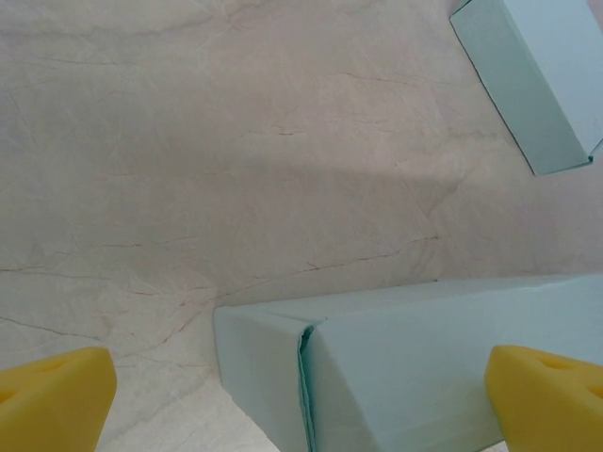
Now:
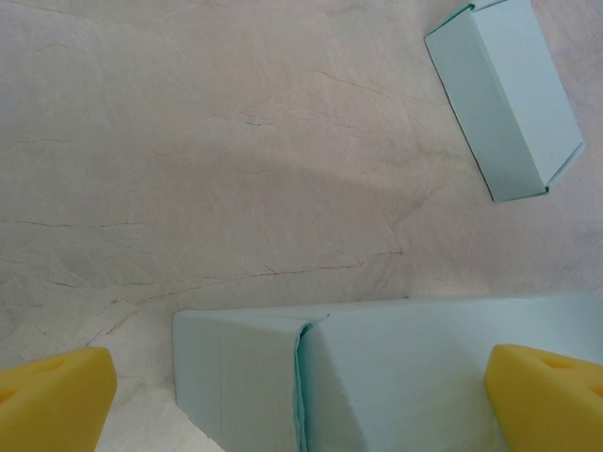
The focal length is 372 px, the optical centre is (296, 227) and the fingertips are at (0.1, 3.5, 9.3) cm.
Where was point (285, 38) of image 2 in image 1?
[309, 46]
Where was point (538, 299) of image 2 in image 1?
[549, 286]
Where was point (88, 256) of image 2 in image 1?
[157, 268]
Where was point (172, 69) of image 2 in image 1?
[209, 96]
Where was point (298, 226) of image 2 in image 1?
[334, 223]
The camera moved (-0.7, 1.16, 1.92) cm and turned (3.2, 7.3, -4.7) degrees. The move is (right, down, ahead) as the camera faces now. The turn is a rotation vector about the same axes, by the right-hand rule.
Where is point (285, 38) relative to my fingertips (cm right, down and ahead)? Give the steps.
Same point in image 1: (309, 46)
Lens distortion: small
Corrected for the turn = (309, 46) rotated by (-3.2, -7.3, 4.7) degrees = (275, 71)
Disparity in y = 71 - 38 = 33 px
Pixels from centre = 71 - 227 = -156 px
Depth = (focal length * move down - pixels from centre * move ahead) / disparity = (372 * 1.16 - (-156) * 1.92) / 33 = (431.52 - (-299.52)) / 33 = 731.04 / 33 = 22.2 cm
Right of the camera = (x - centre x) * depth / focal length = (285 - 296) * 22.2 / 372 = -0.7 cm
Down from the camera = (y - centre y) * depth / focal length = (38 - 227) * 22.2 / 372 = -11.3 cm
From the fingertips = (right, down, depth) - fingertips = (-0.7, -11.3, 22.2) - (0.1, 3.5, 9.3) = (-0.8, -14.8, 12.9) cm
Would closing now pinch that exact spot? no
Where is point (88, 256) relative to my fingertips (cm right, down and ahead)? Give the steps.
Same point in image 1: (157, 268)
Lens distortion: small
Corrected for the turn = (157, 268) rotated by (-3.2, -7.3, 4.7) degrees = (95, 278)
Disparity in y = 278 - 256 = 22 px
Pixels from centre = 278 - 227 = 51 px
Depth = (focal length * move down - pixels from centre * move ahead) / disparity = (372 * 1.16 - 51 * 1.92) / 22 = (431.52 - 97.92) / 22 = 333.6 / 22 = 15.2 cm
Right of the camera = (x - centre x) * depth / focal length = (88 - 296) * 15.2 / 372 = -8.5 cm
Down from the camera = (y - centre y) * depth / focal length = (256 - 227) * 15.2 / 372 = 1.2 cm
From the fingertips = (right, down, depth) - fingertips = (-8.5, 1.2, 15.2) - (0.1, 3.5, 9.3) = (-8.6, -2.3, 5.9) cm
Would closing now pinch that exact spot? no
